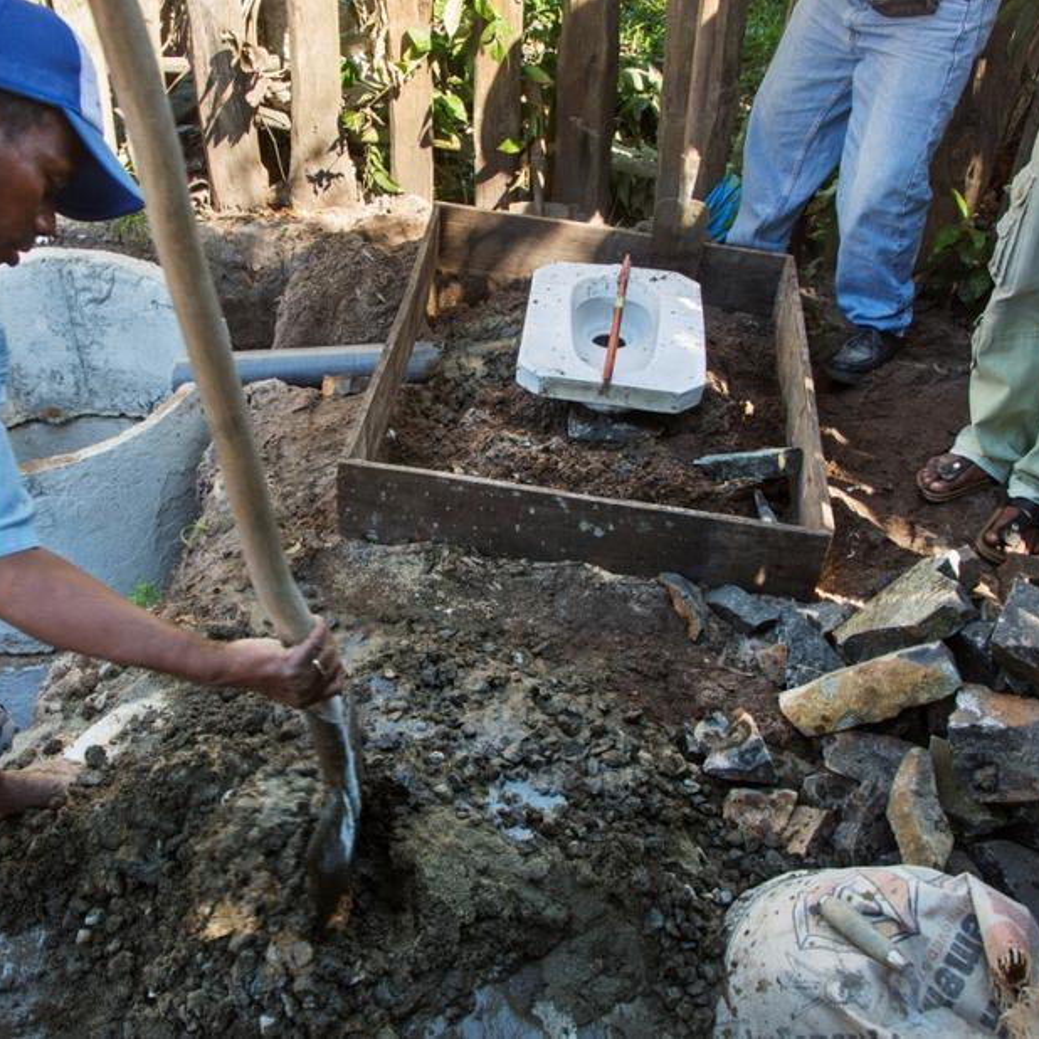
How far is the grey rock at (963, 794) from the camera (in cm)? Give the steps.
Edge pixels: (930, 739), (996, 829)
Actual span ≈ 22.4 cm
Span in pixels = √((996 − 930)² + (829 − 739)²) = 112 px
Focal length ≈ 1200 px
Distance = focal length × actual span ÷ span in pixels = 1200 × 22.4 ÷ 112 = 240.0 cm
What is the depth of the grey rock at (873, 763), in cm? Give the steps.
Edge pixels: (821, 748), (899, 765)
Actual span ≈ 16.8 cm
Span in pixels = √((899 − 821)² + (765 − 748)²) = 80 px
Distance = focal length × actual span ÷ span in pixels = 1200 × 16.8 ÷ 80 = 252.0 cm
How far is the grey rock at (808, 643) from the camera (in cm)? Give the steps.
Edge pixels: (785, 609), (816, 679)
Actual span ≈ 18.0 cm
Span in pixels = √((816 − 785)² + (679 − 609)²) = 77 px
Distance = focal length × actual span ÷ span in pixels = 1200 × 18.0 ÷ 77 = 280.5 cm
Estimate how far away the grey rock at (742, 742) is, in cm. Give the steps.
Edge pixels: (739, 709), (739, 784)
Actual span ≈ 15.6 cm
Span in pixels = 784 − 709 = 75 px
Distance = focal length × actual span ÷ span in pixels = 1200 × 15.6 ÷ 75 = 249.6 cm
